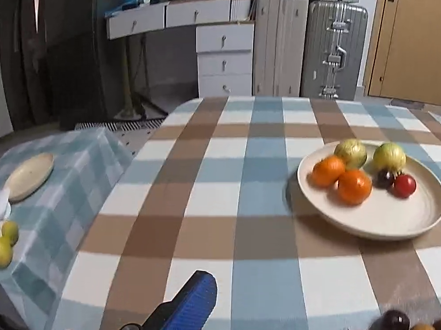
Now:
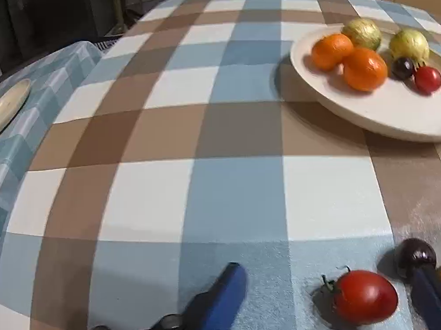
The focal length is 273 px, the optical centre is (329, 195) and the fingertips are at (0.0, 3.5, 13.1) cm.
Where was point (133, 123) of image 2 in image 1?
[177, 227]
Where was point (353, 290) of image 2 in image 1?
out of view
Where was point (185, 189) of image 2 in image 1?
[230, 283]
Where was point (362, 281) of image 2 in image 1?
out of view
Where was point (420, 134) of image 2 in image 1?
[398, 235]
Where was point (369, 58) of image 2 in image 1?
[357, 178]
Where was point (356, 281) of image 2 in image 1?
out of view
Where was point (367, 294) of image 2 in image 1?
out of view
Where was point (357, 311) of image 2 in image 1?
out of view
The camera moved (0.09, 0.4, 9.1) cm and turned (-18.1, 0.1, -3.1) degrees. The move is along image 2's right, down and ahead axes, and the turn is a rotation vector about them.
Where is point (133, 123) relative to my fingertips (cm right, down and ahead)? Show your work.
Match in image 1: (177, 227)
Lens distortion: too large to triangulate
Depth by eye ≈ 21.1 cm
Right of the camera ≈ -19.3 cm
Down from the camera ≈ -7.2 cm
From the fingertips = (right, down, depth) − fingertips = (-19.3, -7.2, 21.1) − (0.0, 3.5, 13.1) = (-19.3, -10.7, 8.0) cm
Is that point where the fingertips would close? no
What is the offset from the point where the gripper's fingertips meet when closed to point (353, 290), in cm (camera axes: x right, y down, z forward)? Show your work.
Match in image 1: out of view, so can't triangulate
Depth by eye ≈ 13.8 cm
Right of the camera ≈ 1.3 cm
Down from the camera ≈ 5.0 cm
From the fingertips = (right, down, depth) − fingertips = (1.3, 5.0, 13.8) − (0.0, 3.5, 13.1) = (1.3, 1.5, 0.7) cm
Is that point where the fingertips would close? maybe
